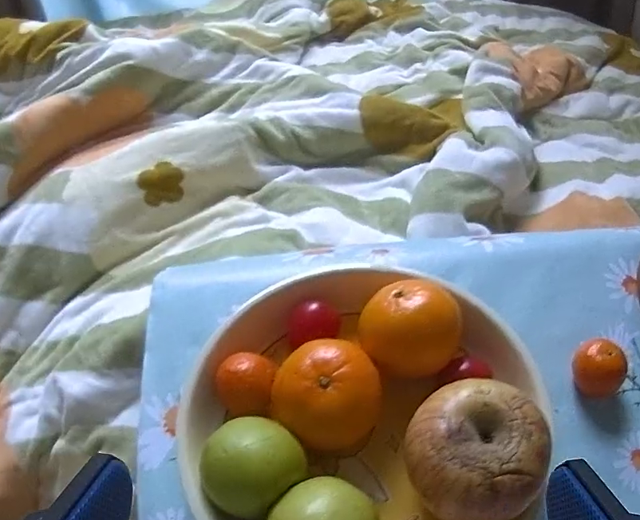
1. Is the distance from the camera to the wrinkled apple located at (x=476, y=454) smaller than the distance from the camera to the green-striped flowered quilt located at (x=185, y=151)?
Yep
2. From the camera, how far is the cream bowl located at (x=193, y=390)?
10.0 in
3. Can you tell how far the loose mandarin located at (x=600, y=368) is from the camera?
10.1 in
4. Work out how far the point at (x=174, y=371) is from the camera's viewpoint.
11.9 in
